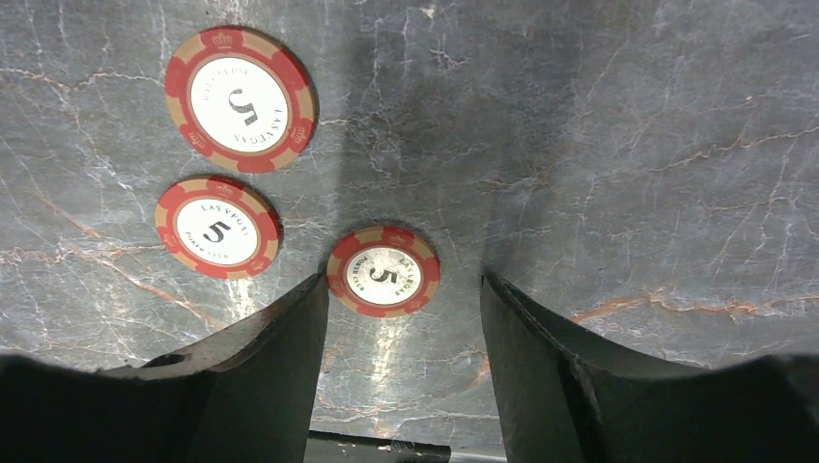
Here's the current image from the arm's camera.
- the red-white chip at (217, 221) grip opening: 4.0 centimeters
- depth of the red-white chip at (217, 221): 13.5 centimeters
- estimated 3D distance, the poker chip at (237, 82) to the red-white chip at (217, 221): 4.7 centimeters
